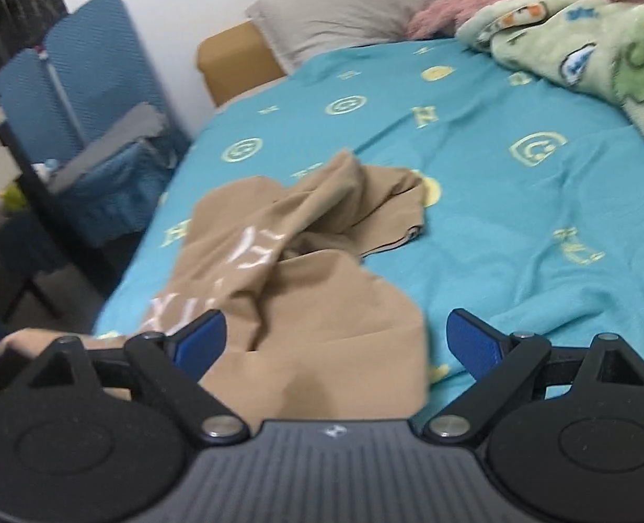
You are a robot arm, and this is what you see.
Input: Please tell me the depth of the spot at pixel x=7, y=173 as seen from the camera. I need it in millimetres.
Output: 596
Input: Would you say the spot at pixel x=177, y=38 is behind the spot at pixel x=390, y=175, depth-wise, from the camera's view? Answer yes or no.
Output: Yes
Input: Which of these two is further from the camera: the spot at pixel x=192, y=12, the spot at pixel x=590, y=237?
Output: spot at pixel x=192, y=12
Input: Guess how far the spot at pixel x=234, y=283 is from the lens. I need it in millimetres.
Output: 276
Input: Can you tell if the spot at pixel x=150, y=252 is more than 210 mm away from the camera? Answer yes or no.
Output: Yes
